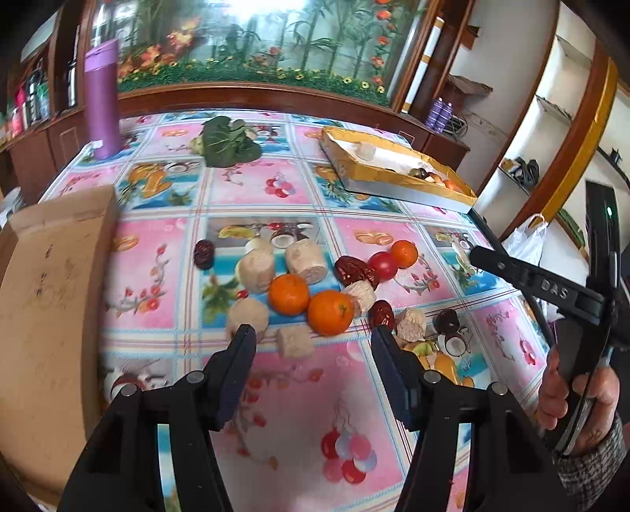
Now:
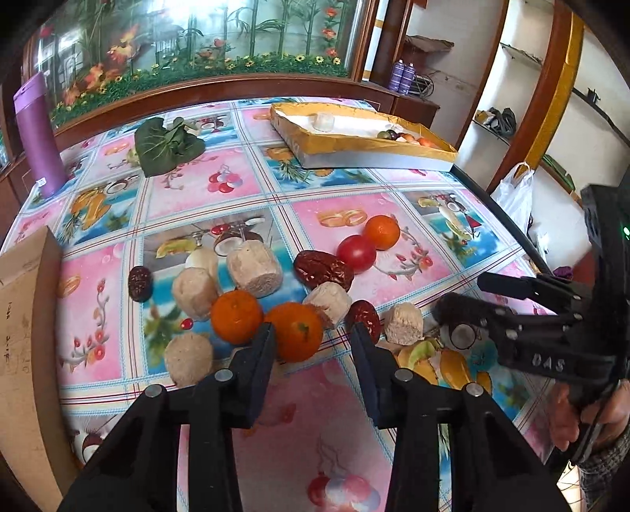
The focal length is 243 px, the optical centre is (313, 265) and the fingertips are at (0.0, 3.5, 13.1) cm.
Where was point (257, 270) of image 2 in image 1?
[312, 261]
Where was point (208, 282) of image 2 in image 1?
[272, 263]
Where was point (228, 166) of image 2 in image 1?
[283, 174]
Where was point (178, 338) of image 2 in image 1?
[242, 301]
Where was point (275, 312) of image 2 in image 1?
[320, 295]
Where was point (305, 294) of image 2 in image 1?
[340, 289]
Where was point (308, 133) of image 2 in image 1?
[356, 161]
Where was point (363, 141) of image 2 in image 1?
[398, 176]
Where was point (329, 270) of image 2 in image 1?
[363, 273]
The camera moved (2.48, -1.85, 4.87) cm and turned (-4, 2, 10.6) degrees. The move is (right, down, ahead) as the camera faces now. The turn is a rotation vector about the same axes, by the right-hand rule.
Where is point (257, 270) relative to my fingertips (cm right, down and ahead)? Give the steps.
Same point in image 1: (312, 261)
Lens distortion: small
Without the rotation = (312, 261) rotated by (4, -2, -10.6) degrees = (301, 245)
Disparity in x = 301 - 257 = 44 px
Pixels from centre = 301 - 313 = -12 px
Depth = (focal length * move right - pixels from centre * move ahead) / disparity = (243 * 2.48 - (-12) * 4.87) / 44 = (602.64 - (-58.44)) / 44 = 661.08 / 44 = 15.0 cm
Right of the camera = (x - centre x) * depth / focal length = (257 - 313) * 15.0 / 243 = -3.5 cm
Down from the camera = (y - centre y) * depth / focal length = (270 - 265) * 15.0 / 243 = 0.3 cm
From the fingertips = (right, down, depth) - fingertips = (-3.5, 0.3, 15.0) - (0.0, 3.5, 13.1) = (-3.5, -3.2, 1.9) cm
Is that point where the fingertips would close? no
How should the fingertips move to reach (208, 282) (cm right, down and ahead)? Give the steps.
Same point in image 1: (272, 263)
Lens distortion: too large to triangulate
Depth by eye: about 13.5 cm
Right of the camera: about -6.3 cm
Down from the camera: about 1.0 cm
From the fingertips = (right, down, depth) - fingertips = (-6.3, 1.0, 13.5) - (0.0, 3.5, 13.1) = (-6.3, -2.5, 0.4) cm
Is that point where the fingertips would close? no
